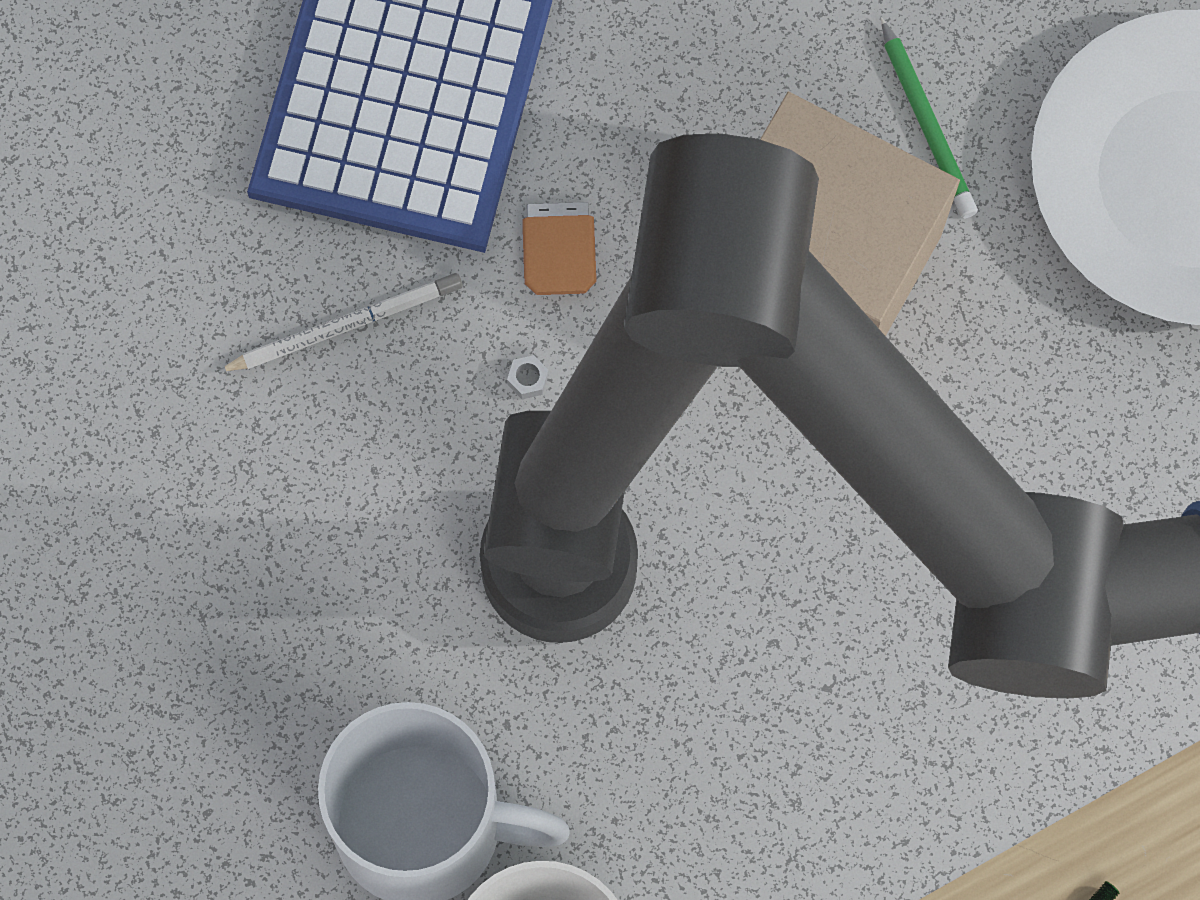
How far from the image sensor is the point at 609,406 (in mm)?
1265

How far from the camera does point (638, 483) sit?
1642mm

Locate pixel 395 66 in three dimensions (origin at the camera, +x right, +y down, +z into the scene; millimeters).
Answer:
(-109, -205, 1686)

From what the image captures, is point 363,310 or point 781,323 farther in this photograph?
point 363,310

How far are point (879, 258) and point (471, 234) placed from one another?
0.734 feet

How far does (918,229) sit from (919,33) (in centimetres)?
17.0

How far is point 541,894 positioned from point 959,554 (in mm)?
460

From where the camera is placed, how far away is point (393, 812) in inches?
62.59

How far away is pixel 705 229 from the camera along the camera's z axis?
3.610 feet

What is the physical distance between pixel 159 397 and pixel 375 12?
239 mm

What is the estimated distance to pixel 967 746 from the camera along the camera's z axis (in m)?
1.606

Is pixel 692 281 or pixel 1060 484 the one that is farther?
pixel 1060 484

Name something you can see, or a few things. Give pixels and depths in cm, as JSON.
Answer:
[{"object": "plug", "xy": [559, 248], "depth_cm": 166.9}, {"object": "nut", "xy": [521, 366], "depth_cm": 165.1}]

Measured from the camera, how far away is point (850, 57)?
1.709 meters

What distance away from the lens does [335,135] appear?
1675mm

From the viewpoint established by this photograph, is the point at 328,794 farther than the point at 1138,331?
No

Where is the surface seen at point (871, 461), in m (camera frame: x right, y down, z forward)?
(0.100, 0.004, 1.157)

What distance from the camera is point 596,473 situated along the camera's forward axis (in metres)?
1.353
